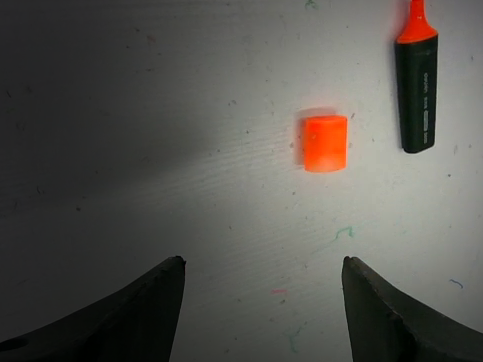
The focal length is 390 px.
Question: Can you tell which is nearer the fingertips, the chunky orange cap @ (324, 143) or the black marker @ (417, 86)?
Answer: the chunky orange cap

